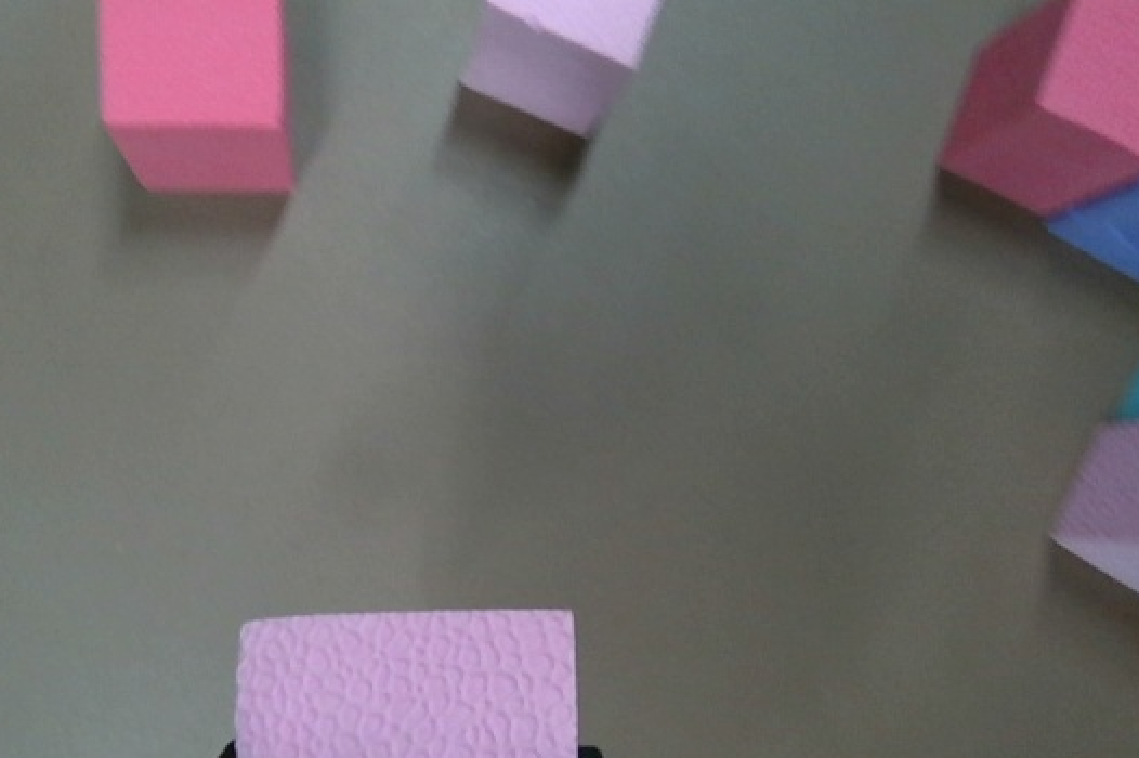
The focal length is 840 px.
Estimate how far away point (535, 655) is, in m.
0.142
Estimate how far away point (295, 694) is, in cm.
14.3
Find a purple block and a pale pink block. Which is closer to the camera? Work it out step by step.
Purple block: at (1105, 518), depth ≈ 37.0 cm
Pale pink block: at (408, 746), depth ≈ 13.6 cm
Comparison: 13.6 < 37.0
Closer to the camera: pale pink block
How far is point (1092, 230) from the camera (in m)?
0.379
